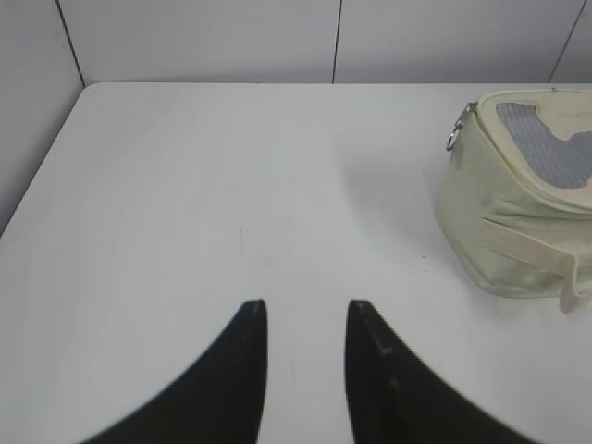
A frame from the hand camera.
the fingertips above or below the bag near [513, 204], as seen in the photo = Below
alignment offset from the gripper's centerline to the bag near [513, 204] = Right: 14.4 centimeters, down: 3.4 centimeters
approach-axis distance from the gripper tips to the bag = 19.4 centimeters
